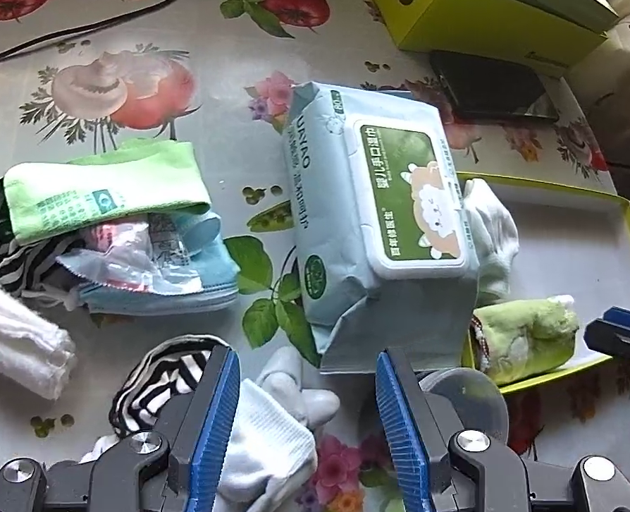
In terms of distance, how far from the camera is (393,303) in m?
0.22

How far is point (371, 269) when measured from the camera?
0.687ft

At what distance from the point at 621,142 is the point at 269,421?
0.62 meters

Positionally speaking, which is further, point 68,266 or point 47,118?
point 47,118

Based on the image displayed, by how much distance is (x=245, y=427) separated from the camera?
0.19 meters

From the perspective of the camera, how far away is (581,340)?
334 millimetres

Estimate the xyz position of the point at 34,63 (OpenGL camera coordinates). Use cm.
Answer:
(-19.8, 13.7, -23.8)

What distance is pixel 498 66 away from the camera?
400 millimetres

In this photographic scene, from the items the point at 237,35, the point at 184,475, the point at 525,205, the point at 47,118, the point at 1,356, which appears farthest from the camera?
the point at 525,205

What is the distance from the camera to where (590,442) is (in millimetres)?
311

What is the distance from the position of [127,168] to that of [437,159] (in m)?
0.18

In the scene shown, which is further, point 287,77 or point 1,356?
point 287,77

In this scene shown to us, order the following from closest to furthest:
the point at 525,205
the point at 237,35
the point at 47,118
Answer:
the point at 47,118, the point at 237,35, the point at 525,205

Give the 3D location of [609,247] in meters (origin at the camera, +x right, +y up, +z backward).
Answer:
(0.317, 0.007, -0.388)

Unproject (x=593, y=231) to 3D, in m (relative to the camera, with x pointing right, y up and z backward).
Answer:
(0.291, 0.024, -0.384)

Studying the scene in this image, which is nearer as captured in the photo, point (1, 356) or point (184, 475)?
point (184, 475)

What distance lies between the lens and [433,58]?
1.216 ft

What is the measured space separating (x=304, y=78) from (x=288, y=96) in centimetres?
2.5

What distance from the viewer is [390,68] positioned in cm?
35.1

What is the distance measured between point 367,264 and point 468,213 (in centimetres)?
9.4

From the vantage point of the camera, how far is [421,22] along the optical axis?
330 millimetres

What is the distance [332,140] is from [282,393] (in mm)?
135

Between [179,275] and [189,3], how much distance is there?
0.24 metres
